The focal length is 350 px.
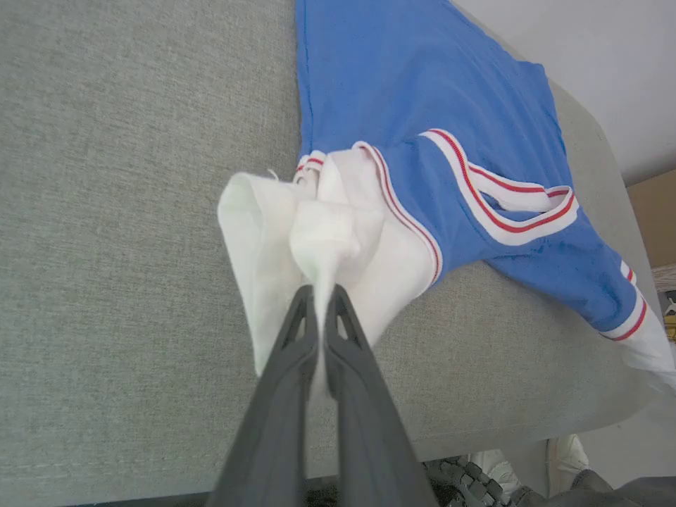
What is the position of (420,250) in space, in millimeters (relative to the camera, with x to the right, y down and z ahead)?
(39, -1, 167)

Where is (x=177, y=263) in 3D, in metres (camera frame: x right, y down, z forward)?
(-0.075, 0.005, 0.163)

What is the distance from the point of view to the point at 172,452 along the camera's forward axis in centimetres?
15.3

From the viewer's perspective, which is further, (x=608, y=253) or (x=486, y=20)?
(x=486, y=20)

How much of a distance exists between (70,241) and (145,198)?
0.113 ft

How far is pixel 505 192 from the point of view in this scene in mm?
280

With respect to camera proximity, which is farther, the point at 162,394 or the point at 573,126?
the point at 573,126

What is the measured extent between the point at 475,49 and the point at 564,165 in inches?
6.11

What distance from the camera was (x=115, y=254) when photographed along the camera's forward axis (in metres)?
0.151

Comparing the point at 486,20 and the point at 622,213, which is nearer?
the point at 622,213

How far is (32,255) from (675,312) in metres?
1.593

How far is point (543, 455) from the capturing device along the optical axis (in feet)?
2.525

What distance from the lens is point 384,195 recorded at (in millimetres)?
175

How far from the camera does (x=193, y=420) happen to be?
16.1 centimetres

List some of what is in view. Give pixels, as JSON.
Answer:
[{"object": "bunched white sleeve", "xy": [308, 232]}]

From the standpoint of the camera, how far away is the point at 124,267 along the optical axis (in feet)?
0.499

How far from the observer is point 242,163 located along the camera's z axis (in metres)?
0.184

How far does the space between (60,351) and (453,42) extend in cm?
36.7
